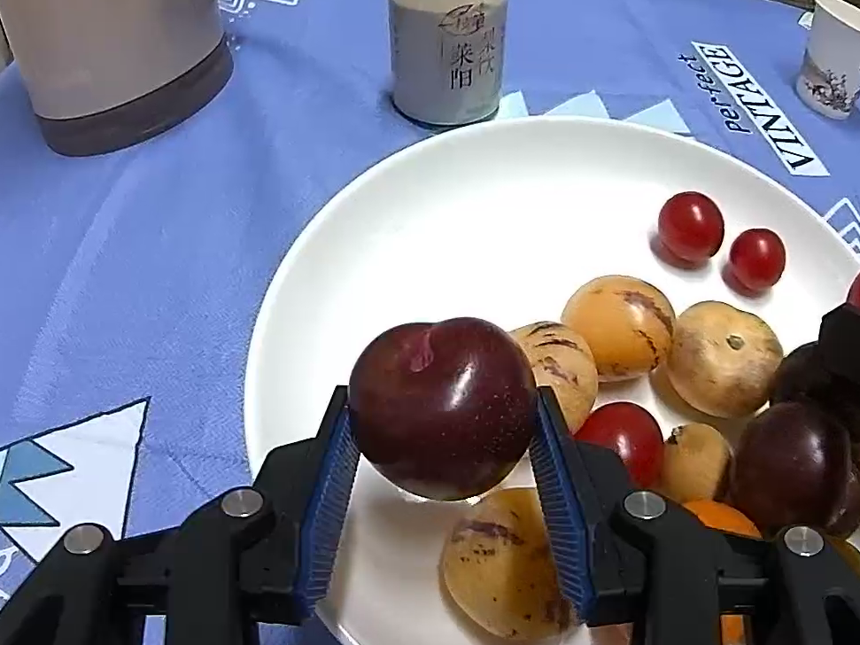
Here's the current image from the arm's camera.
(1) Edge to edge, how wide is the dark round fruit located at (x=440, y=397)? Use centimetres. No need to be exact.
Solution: 4
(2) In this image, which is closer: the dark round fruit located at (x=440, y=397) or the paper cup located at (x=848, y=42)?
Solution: dark round fruit
